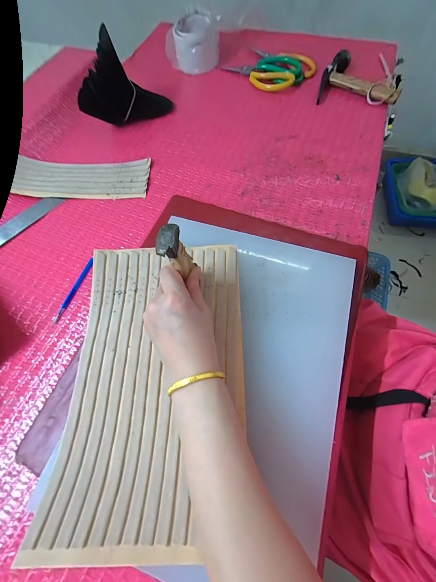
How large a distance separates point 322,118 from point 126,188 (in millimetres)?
408

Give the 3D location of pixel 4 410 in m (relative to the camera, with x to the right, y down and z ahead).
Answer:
(-0.267, 0.149, 0.291)

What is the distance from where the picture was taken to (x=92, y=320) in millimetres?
284

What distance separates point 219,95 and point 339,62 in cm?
26.2

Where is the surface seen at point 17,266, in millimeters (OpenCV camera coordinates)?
(-319, -38, 370)

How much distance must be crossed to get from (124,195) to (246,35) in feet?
1.640

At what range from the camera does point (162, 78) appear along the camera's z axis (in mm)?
565

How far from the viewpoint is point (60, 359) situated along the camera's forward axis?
1.021ft

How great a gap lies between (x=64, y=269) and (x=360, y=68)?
2.430 ft

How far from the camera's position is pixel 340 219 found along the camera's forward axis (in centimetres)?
37.1

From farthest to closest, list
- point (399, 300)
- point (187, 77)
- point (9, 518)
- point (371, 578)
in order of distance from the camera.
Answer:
point (399, 300) > point (187, 77) > point (371, 578) > point (9, 518)

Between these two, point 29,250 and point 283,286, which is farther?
point 29,250

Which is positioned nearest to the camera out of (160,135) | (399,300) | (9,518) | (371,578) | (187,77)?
(9,518)

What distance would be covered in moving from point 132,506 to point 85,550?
4.0cm

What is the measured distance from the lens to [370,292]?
1.090 m

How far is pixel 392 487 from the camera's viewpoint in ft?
0.878

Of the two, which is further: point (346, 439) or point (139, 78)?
point (139, 78)

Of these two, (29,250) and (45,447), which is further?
(29,250)

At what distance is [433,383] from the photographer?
296mm

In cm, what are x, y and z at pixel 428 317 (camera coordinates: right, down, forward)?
(95.5, 11.9, 105.6)

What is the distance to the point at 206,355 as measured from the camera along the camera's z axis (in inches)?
8.09

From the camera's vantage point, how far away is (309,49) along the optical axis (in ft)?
1.929
